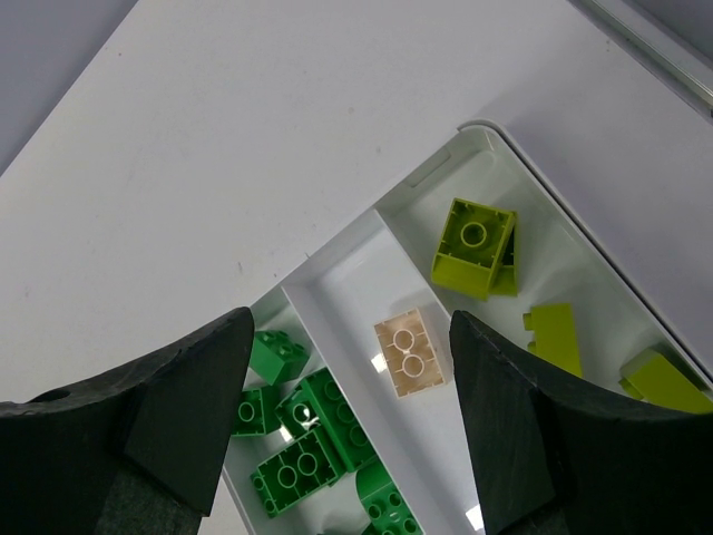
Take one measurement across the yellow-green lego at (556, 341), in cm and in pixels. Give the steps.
True size ≈ 2.4 cm
Opposite edges: (528, 346), (576, 339)
Size in pixels = √((576 − 528)² + (346 − 339)²) = 49 px
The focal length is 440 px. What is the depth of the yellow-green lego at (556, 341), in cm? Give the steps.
Distance from the camera = focal length × true size ÷ size in pixels = 440 × 2.4 ÷ 49 = 21.6 cm
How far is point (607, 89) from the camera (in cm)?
25.4
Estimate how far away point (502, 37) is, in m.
0.281
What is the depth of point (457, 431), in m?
0.267
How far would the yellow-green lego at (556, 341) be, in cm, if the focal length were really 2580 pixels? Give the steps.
Distance from the camera = focal length × true size ÷ size in pixels = 2580 × 2.4 ÷ 49 = 126.4 cm
